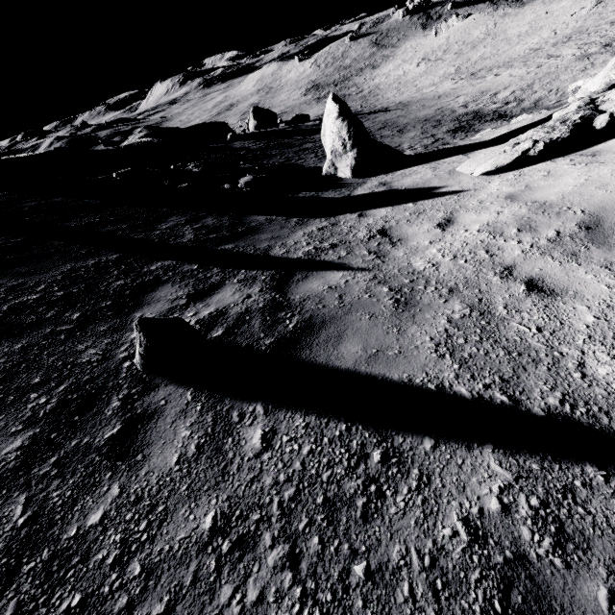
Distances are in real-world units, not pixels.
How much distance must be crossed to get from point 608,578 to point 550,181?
579 centimetres

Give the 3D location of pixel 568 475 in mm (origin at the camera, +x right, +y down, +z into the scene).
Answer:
(1550, 996, 1827)

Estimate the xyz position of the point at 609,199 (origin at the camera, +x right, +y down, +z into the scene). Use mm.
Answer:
(4054, -1450, 4125)

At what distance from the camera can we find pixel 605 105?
21.0ft

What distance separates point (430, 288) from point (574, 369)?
1630mm

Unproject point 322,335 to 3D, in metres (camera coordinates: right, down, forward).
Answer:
(0.16, 0.30, 3.23)

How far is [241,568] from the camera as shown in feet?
5.33

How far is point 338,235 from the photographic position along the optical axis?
5992mm

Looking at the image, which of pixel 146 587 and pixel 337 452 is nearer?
pixel 146 587

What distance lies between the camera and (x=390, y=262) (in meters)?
4.57

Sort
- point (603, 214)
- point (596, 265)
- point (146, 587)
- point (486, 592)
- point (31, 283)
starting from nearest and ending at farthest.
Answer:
point (486, 592), point (146, 587), point (596, 265), point (603, 214), point (31, 283)

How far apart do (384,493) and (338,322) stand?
182 cm

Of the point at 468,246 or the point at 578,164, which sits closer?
the point at 468,246

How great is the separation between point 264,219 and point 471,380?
615 centimetres

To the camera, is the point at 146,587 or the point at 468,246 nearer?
the point at 146,587

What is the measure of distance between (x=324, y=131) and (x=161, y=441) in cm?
1275

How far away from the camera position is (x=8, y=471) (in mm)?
2217

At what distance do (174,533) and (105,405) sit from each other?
143 cm

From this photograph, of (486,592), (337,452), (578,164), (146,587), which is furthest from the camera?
(578,164)

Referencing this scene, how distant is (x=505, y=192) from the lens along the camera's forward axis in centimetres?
555

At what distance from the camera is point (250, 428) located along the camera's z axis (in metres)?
2.36

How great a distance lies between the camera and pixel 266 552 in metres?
1.67

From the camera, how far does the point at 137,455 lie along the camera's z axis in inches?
89.1
